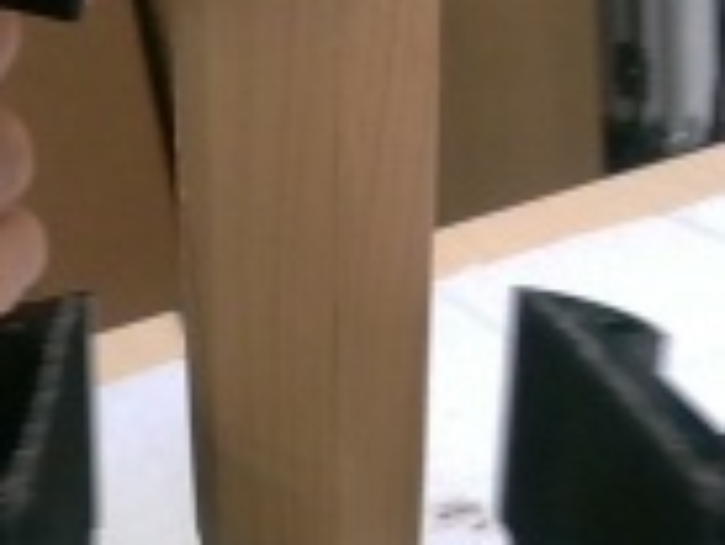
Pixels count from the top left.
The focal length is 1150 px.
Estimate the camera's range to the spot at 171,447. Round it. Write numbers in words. Forty-six centimetres
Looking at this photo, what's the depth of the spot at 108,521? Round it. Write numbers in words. Forty-two centimetres
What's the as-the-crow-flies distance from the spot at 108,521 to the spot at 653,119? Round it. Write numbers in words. One hundred eighty-six centimetres
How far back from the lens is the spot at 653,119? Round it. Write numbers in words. Two hundred fourteen centimetres
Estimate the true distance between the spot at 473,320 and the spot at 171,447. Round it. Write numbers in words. Fifteen centimetres
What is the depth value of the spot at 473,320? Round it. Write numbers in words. Fifty-three centimetres
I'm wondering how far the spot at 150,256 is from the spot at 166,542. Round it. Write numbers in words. One hundred fifty-six centimetres
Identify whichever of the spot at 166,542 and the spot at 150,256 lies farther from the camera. The spot at 150,256
